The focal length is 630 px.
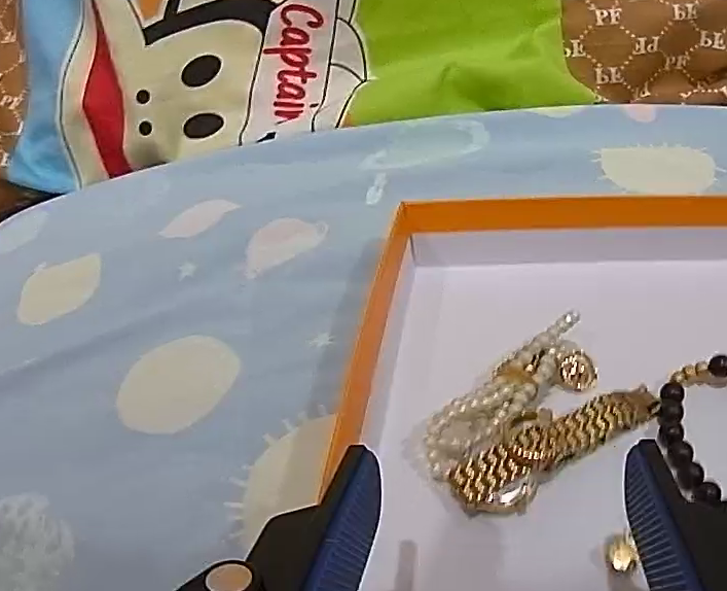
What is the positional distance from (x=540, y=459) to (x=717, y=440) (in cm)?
5.8

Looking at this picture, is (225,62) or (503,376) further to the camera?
(225,62)

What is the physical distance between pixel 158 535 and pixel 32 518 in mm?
56

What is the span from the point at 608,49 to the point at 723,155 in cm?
11.0

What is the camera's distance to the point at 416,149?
0.337 metres

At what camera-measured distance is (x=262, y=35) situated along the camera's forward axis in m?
0.387

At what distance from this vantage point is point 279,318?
0.251m

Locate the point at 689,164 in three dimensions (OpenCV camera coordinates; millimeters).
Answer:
(168, -70, 294)

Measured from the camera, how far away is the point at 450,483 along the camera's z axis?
0.562 feet

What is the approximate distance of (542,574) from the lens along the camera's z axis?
149 mm

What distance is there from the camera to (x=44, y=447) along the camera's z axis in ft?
0.713

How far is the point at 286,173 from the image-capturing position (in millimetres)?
338

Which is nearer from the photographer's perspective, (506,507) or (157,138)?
(506,507)

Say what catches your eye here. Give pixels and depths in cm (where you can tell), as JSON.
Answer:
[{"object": "gold link watch band", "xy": [551, 440]}, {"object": "pale blue pillow", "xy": [86, 343], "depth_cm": 26.0}]

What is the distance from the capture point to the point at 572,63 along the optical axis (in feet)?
1.195

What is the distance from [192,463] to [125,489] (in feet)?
0.086

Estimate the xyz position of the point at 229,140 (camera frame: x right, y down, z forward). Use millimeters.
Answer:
(-87, -96, 385)
